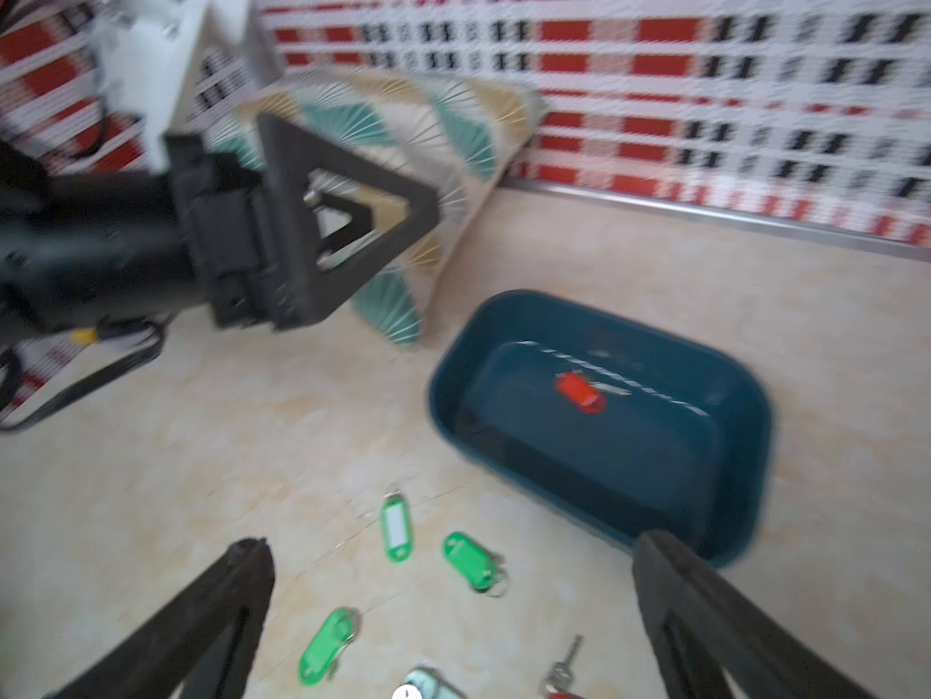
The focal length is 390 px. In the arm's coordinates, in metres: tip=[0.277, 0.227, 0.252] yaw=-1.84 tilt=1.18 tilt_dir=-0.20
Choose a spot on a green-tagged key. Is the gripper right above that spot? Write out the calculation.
Green-tagged key: pixel (396, 513)
Going straight down, the gripper lands at: (506, 656)
Error right in the picture: about -0.088 m
Error up in the picture: about 0.093 m
Picture right, in the arm's axes = (cos(yaw), sin(yaw)) = (cos(-1.84), sin(-1.84)) = (-0.266, -0.964)
Picture up, in the arm's axes = (-sin(yaw), cos(yaw)) = (0.964, -0.266)
Move = error right * picture right + error up * picture up = -0.088 * (-0.266, -0.964) + 0.093 * (0.964, -0.266) = (0.113, 0.060) m
New position = tip + move = (0.277, 0.227) + (0.113, 0.060) = (0.390, 0.287) m
Length of the move = sqrt(0.113^2 + 0.060^2) = 0.128 m
Lined up (within 0.02 m)? 0.128 >= 0.02, so no
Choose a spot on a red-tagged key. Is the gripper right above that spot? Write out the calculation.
Red-tagged key: pixel (571, 384)
Going straight down, the gripper lands at: (506, 656)
Error right in the picture: about 0.081 m
Error up in the picture: about 0.201 m
Picture right, in the arm's axes = (cos(yaw), sin(yaw)) = (cos(-1.84), sin(-1.84)) = (-0.266, -0.964)
Picture up, in the arm's axes = (-sin(yaw), cos(yaw)) = (0.964, -0.266)
Move = error right * picture right + error up * picture up = 0.081 * (-0.266, -0.964) + 0.201 * (0.964, -0.266) = (0.172, -0.132) m
New position = tip + move = (0.277, 0.227) + (0.172, -0.132) = (0.449, 0.095) m
Length of the move = sqrt(0.172^2 + (-0.132)^2) = 0.217 m
Lined up (within 0.02 m)? 0.217 >= 0.02, so no
